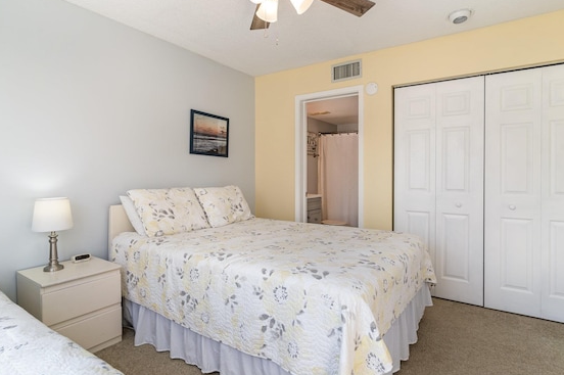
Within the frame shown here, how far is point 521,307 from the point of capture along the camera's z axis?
274 cm

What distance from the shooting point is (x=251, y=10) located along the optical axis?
2415 mm

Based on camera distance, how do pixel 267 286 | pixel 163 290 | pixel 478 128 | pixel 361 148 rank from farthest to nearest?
pixel 361 148
pixel 478 128
pixel 163 290
pixel 267 286

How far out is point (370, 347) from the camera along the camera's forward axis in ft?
4.42

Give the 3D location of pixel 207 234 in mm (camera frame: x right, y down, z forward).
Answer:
(-592, 371, 2493)

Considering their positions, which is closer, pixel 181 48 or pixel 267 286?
pixel 267 286

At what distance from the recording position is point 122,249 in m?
2.35

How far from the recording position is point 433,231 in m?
3.12

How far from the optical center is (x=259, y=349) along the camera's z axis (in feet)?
5.23

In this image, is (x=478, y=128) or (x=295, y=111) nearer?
(x=478, y=128)

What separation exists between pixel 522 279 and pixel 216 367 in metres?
2.63

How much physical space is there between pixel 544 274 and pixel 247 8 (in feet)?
10.7

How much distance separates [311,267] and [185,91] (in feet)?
7.89

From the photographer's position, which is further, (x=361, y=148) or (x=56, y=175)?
(x=361, y=148)

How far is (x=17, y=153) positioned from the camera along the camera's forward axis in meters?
2.08

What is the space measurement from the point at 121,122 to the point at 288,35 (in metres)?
1.70

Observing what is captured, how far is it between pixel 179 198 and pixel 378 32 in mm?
2360

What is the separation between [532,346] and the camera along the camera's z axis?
2219mm

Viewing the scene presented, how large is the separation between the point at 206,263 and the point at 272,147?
8.04 ft

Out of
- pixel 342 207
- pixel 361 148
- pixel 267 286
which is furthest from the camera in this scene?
pixel 342 207

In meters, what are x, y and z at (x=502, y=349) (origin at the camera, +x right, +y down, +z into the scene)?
(1.50, 1.11, 2.17)

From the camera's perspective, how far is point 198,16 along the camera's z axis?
8.23 ft

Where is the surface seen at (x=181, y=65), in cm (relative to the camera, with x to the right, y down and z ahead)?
(-103, -125, 313)
